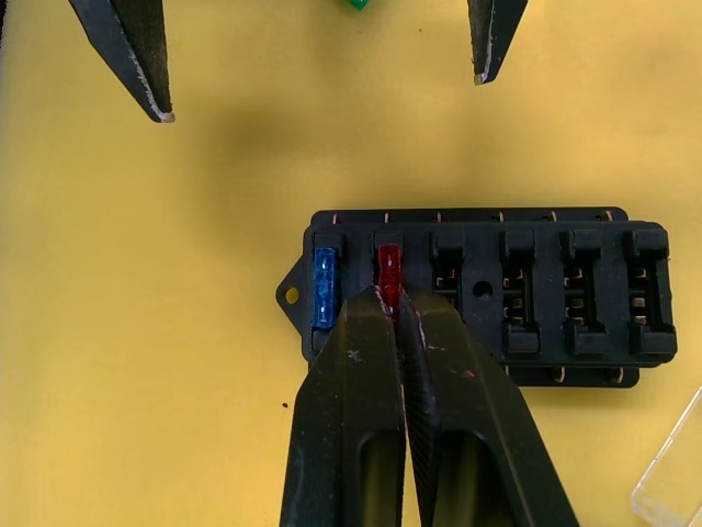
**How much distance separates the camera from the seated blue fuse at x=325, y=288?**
The range from the camera to the seated blue fuse at x=325, y=288 is 0.111 m.

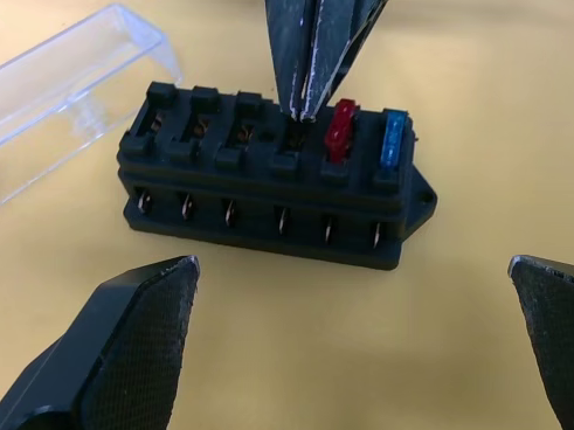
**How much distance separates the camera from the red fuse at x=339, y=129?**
The range from the camera to the red fuse at x=339, y=129 is 0.133 m.

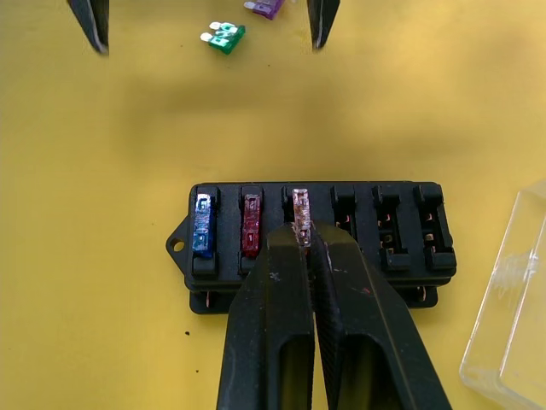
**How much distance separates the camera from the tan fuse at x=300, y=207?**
The range from the camera to the tan fuse at x=300, y=207 is 0.104 m.

